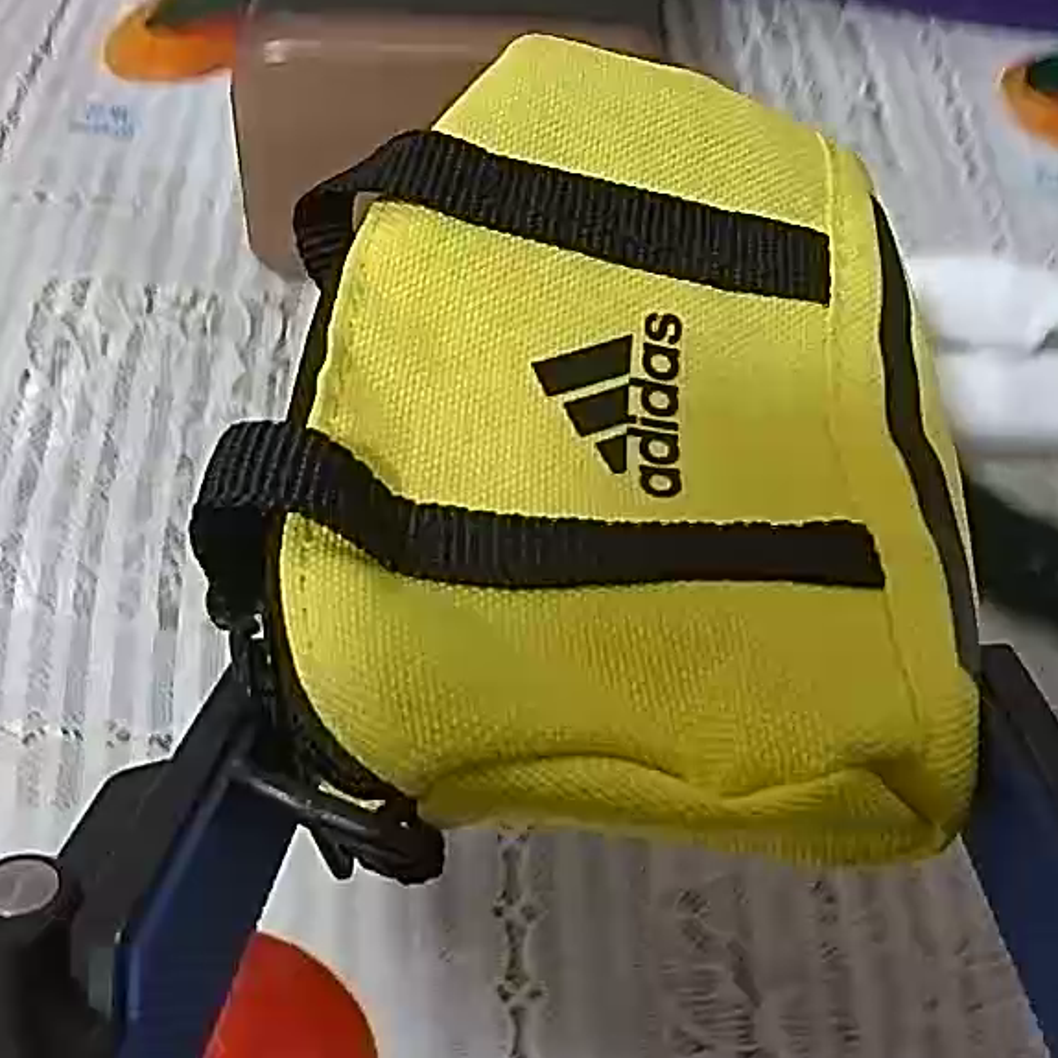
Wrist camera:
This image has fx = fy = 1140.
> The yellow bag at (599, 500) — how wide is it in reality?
About 7.1 centimetres
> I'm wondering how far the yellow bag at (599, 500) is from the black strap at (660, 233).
About 3.9 centimetres
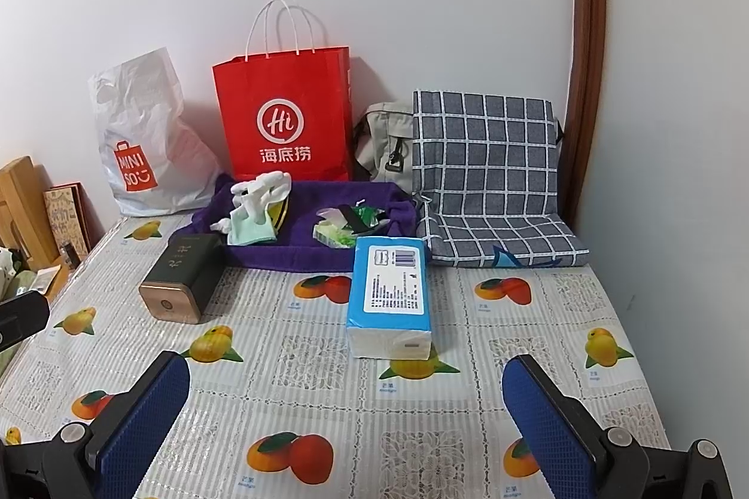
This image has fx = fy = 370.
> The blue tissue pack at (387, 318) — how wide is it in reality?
About 8.6 centimetres
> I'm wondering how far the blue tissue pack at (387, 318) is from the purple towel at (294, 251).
About 19.3 centimetres
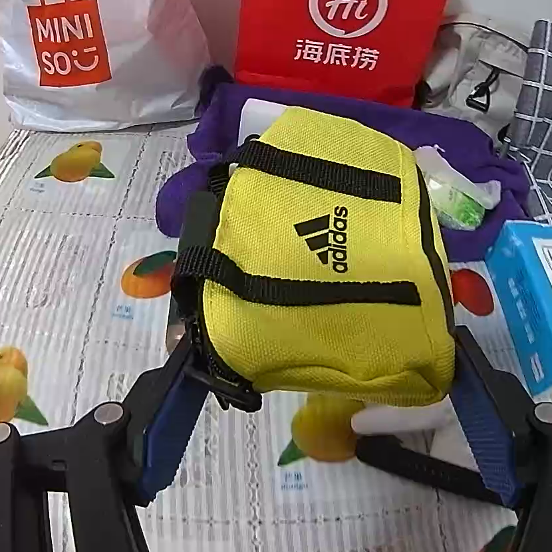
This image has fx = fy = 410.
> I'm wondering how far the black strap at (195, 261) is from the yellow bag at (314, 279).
About 3.1 centimetres
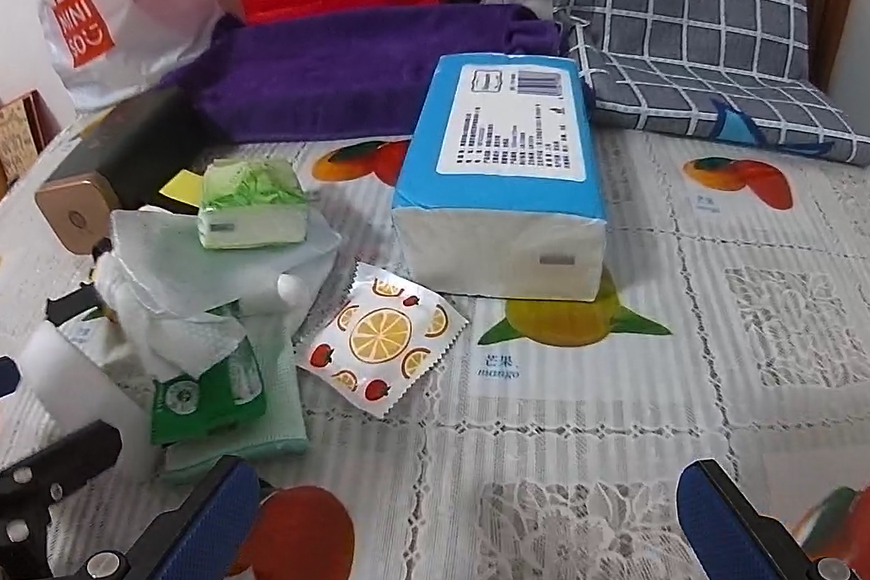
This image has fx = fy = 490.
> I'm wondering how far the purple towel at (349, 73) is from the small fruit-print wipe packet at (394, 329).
About 30.1 centimetres
